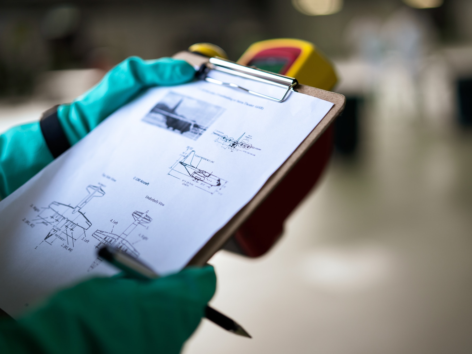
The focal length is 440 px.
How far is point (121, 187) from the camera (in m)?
0.474
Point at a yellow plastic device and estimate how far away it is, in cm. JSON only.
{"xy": [291, 60], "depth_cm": 62.2}
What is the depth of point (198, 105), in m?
0.521
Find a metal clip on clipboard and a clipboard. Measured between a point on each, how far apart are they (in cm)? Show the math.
Metal clip on clipboard: pixel (246, 75), depth ≈ 52.2 cm
Clipboard: pixel (287, 164), depth ≈ 43.7 cm
Offset in the image plane ≈ 11.6 cm
Depth offset = 52.2 - 43.7 = 8.5 cm
Straight-line distance = sqrt(offset in the image plane^2 + depth offset^2) = sqrt(11.6^2 + 8.5^2) = 14.4 cm
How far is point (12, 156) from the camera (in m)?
0.568
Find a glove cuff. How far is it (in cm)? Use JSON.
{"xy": [53, 132], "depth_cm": 58.4}
